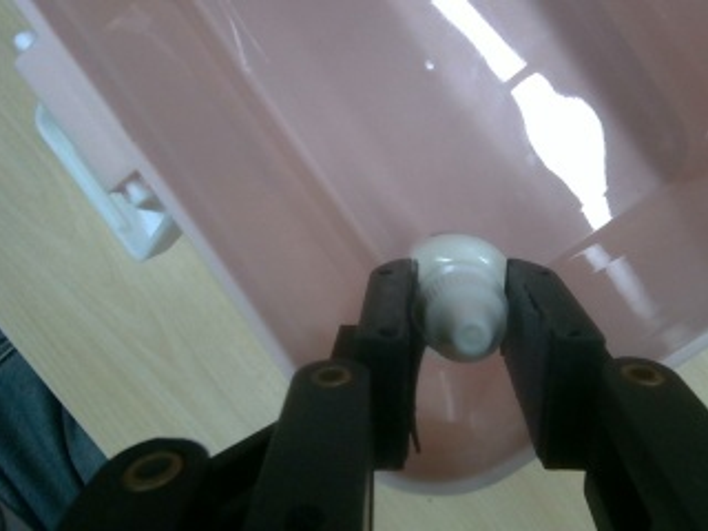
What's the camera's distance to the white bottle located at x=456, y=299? About 9 cm.
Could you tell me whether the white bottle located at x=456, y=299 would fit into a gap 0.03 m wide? Yep.
